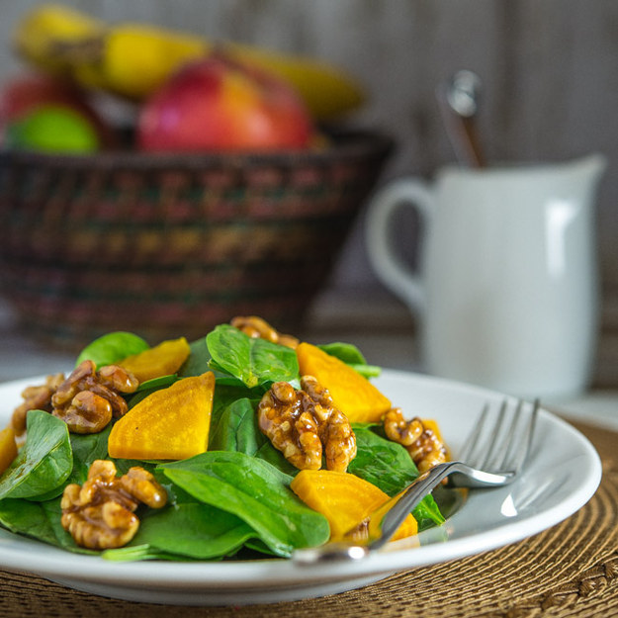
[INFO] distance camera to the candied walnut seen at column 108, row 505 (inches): 18.9
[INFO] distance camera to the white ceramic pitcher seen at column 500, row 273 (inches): 29.9
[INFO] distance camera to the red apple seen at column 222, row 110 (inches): 31.3
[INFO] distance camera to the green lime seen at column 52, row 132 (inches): 32.3
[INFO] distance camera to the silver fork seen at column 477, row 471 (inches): 20.9
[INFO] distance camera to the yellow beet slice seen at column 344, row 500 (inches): 19.4
